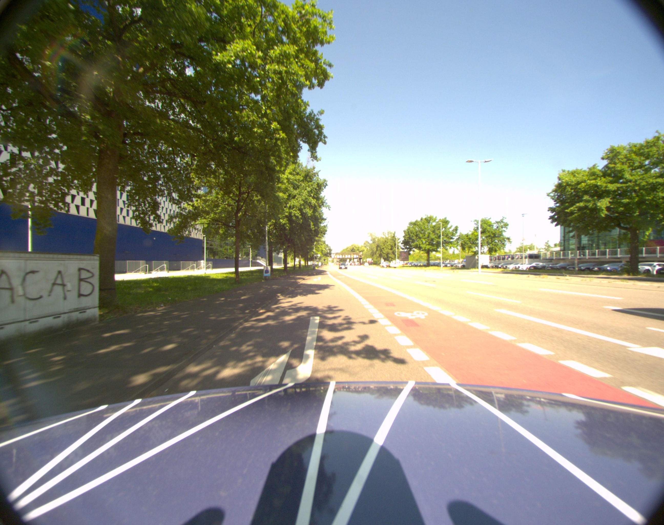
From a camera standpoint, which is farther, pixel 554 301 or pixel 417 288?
pixel 417 288

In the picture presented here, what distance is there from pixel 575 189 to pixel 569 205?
1.91m

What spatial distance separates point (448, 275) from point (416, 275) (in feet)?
9.90

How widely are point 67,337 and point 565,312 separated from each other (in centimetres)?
1258

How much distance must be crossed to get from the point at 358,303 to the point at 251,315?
4.05 m

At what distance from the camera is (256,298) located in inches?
420

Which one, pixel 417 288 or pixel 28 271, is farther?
pixel 417 288

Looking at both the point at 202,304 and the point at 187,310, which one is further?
the point at 202,304

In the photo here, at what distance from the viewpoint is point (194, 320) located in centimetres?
649

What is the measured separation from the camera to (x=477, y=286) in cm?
1360

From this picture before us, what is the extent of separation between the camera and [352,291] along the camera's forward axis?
13290 millimetres

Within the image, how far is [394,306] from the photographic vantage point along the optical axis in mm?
8480

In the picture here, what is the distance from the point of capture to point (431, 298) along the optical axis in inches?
393

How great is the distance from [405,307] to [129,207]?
12.3 m

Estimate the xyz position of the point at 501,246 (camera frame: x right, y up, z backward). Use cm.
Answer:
(2706, 305, -3758)

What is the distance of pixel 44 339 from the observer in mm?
4360

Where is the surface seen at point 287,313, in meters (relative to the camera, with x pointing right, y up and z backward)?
(-1.53, -1.63, -7.78)

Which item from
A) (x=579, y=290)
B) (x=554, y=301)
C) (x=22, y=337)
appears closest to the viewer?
(x=22, y=337)

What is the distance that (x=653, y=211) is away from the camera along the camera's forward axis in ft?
59.1

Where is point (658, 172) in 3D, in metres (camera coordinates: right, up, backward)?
(22.56, 6.39, -16.19)

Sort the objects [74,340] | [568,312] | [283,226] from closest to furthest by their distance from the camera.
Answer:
[74,340] < [568,312] < [283,226]

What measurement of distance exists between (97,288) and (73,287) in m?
0.92

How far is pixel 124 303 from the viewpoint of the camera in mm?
8278
